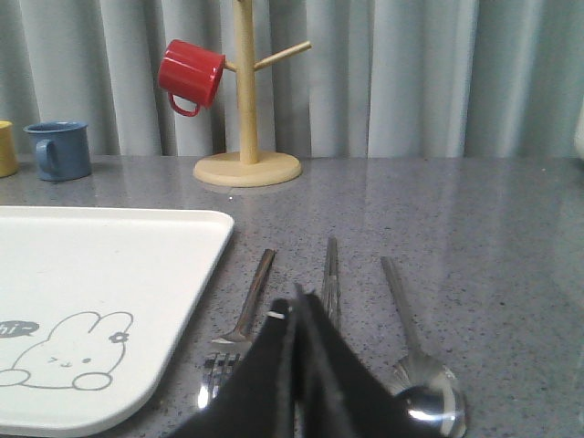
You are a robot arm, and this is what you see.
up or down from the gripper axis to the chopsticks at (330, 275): Down.
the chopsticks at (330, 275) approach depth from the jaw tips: 211 millimetres.
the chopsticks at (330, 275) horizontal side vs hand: Right.
